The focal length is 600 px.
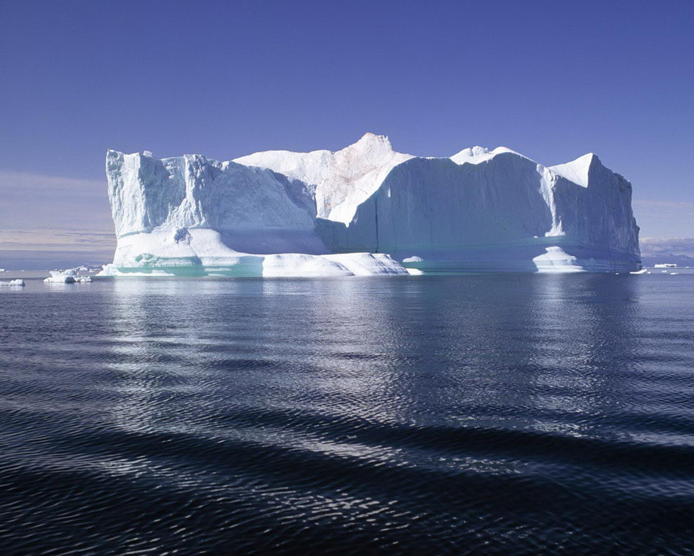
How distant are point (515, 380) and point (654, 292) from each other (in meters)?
36.3

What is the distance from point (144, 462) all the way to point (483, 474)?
12.1ft

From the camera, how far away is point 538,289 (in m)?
45.1

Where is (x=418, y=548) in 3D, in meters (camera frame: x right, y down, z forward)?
(0.56, 2.11, 4.72)

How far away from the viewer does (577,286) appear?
50362mm

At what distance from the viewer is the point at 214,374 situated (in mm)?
12184

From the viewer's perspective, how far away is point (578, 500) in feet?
18.4

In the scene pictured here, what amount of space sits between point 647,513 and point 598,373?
22.9ft

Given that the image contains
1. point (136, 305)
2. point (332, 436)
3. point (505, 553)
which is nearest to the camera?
point (505, 553)

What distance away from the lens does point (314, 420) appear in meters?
8.44

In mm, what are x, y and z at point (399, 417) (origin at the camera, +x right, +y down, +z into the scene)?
(751, 1994, 8671)

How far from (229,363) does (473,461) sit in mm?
7940

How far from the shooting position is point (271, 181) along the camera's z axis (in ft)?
249

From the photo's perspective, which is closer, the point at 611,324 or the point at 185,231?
the point at 611,324

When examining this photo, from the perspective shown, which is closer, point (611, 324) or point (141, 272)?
point (611, 324)

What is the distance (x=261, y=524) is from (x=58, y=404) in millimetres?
5662

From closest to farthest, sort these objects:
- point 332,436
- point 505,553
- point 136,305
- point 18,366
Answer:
point 505,553 < point 332,436 < point 18,366 < point 136,305

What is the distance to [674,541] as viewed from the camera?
188 inches

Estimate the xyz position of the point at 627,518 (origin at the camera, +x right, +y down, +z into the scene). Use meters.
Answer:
(2.43, 2.08, 5.20)

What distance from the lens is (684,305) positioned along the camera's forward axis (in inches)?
1206

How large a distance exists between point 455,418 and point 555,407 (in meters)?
1.70

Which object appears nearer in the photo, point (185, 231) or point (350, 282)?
point (350, 282)

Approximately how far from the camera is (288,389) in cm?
1061
